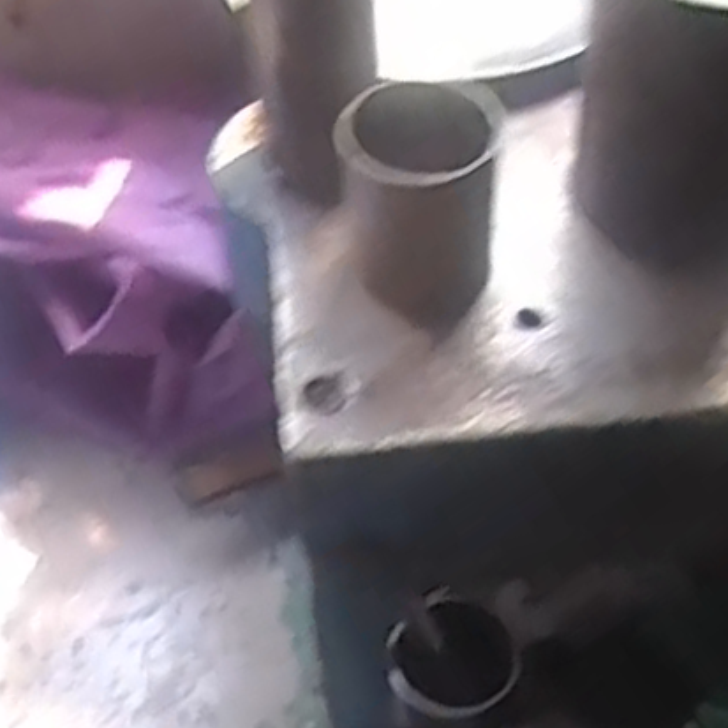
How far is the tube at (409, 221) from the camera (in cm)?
56.3
